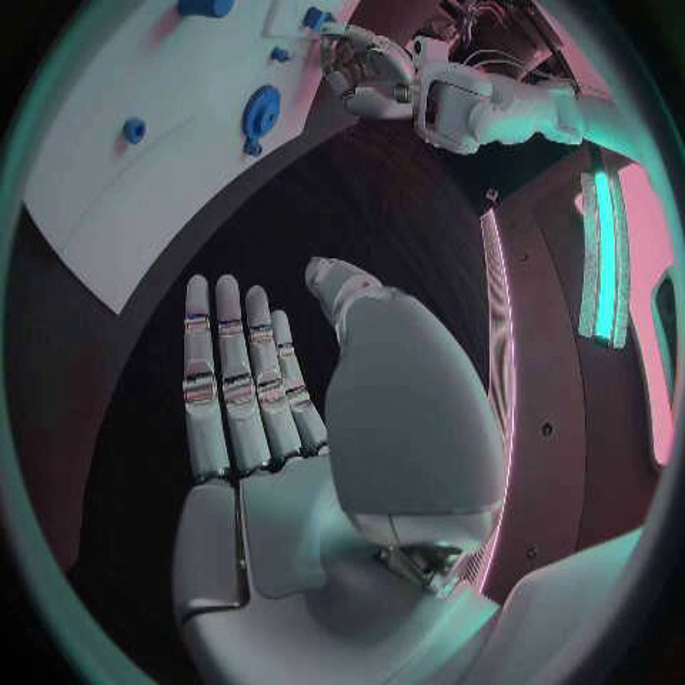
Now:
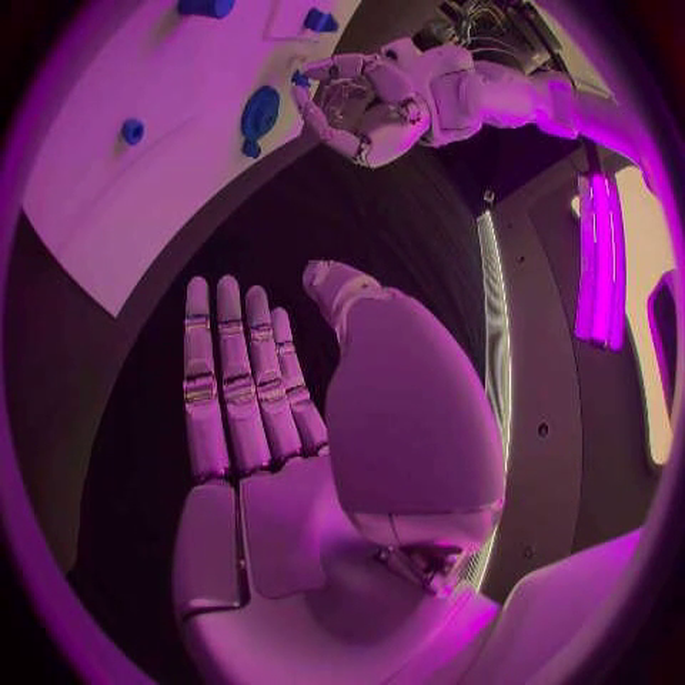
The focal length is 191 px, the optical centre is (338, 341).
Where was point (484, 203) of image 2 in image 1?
[487, 202]
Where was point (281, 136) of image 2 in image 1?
[283, 135]
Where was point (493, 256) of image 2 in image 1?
[496, 256]
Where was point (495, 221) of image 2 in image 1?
[499, 221]
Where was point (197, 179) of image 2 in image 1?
[198, 177]
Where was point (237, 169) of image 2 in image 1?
[239, 168]
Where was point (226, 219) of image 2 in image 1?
[227, 218]
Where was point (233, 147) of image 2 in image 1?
[234, 146]
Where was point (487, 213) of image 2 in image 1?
[490, 212]
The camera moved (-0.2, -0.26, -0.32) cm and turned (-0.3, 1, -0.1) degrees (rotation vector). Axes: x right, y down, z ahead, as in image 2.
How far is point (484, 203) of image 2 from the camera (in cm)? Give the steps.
Same point in image 1: (487, 202)
Lens distortion: too large to triangulate
Estimated depth ≈ 201.1 cm
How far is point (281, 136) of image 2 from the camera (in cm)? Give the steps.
Same point in image 1: (283, 135)
Lens distortion: too large to triangulate
Estimated depth ≈ 25.1 cm
